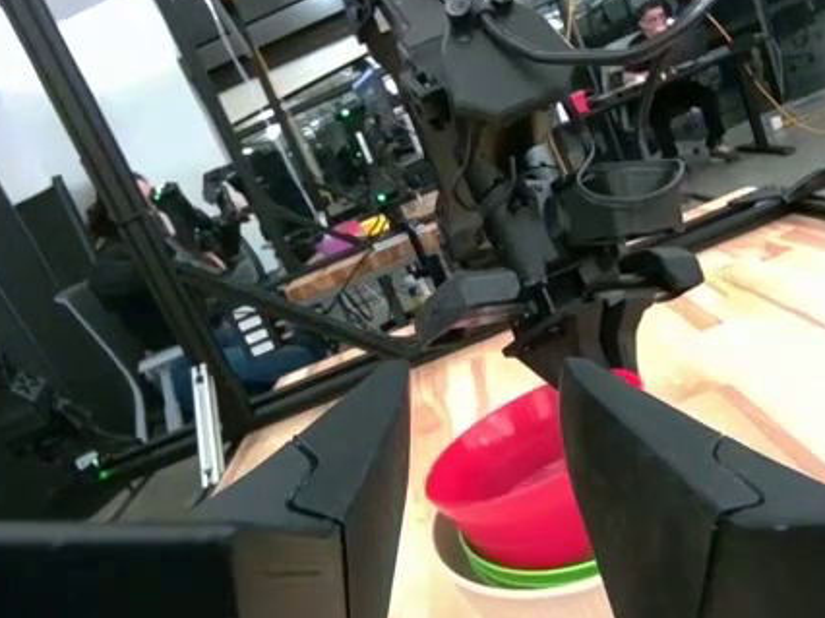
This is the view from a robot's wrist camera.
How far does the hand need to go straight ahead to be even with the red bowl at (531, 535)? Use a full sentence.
Only counting the approach direction, the red bowl at (531, 535) is forward of the fingertip plane by 4.6 in.
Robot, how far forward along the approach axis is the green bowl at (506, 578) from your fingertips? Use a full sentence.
In the pointing direction, the distance still to close between the jaws and the green bowl at (506, 578) is 4.5 in.
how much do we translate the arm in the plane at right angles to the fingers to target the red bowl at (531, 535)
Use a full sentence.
For a straight-on approach to the red bowl at (531, 535), shift the end effector 1.1 in to the right and 5.3 in down.
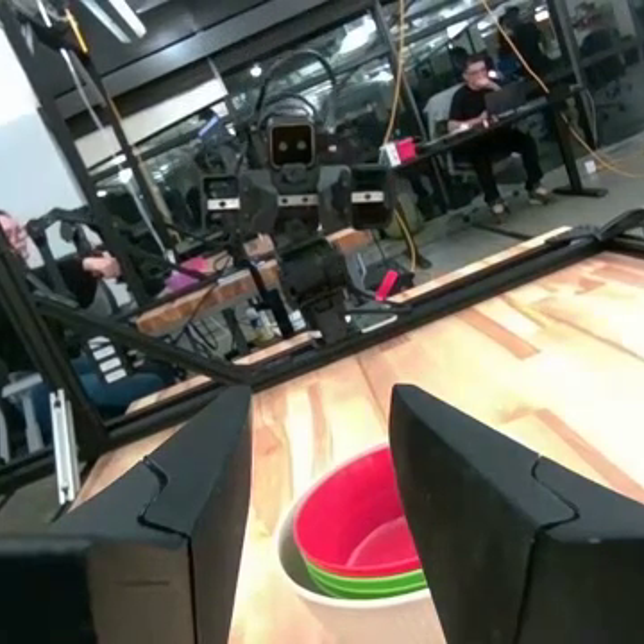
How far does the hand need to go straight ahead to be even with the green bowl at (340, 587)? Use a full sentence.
Only counting the approach direction, the green bowl at (340, 587) is forward of the fingertip plane by 4.3 in.
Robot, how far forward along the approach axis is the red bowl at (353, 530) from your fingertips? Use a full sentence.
In the pointing direction, the distance still to close between the jaws and the red bowl at (353, 530) is 7.0 in.
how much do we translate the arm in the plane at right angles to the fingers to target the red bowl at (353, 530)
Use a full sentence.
For a straight-on approach to the red bowl at (353, 530), shift the end effector 1.3 in to the right and 7.0 in down.
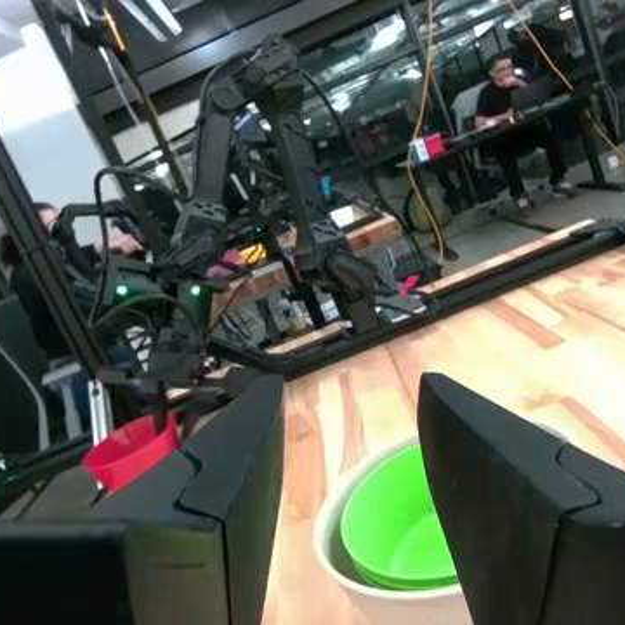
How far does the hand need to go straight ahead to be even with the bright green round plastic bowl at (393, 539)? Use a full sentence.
Only counting the approach direction, the bright green round plastic bowl is forward of the fingertip plane by 6.7 in.
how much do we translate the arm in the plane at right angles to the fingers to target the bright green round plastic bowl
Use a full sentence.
For a straight-on approach to the bright green round plastic bowl, shift the end effector 1.6 in to the right and 7.4 in down.
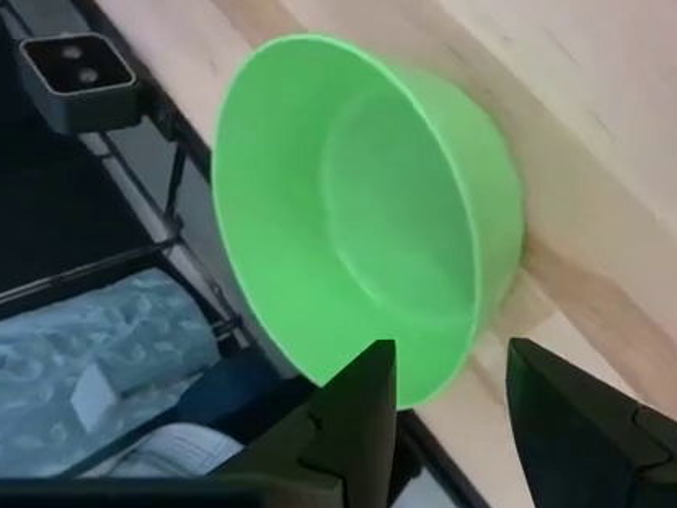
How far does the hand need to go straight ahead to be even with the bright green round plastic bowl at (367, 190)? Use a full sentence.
Only counting the approach direction, the bright green round plastic bowl is forward of the fingertip plane by 4.5 in.
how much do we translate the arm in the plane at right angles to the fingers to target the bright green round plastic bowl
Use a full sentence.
For a straight-on approach to the bright green round plastic bowl, shift the end effector 1.1 in to the left and 0.6 in up.
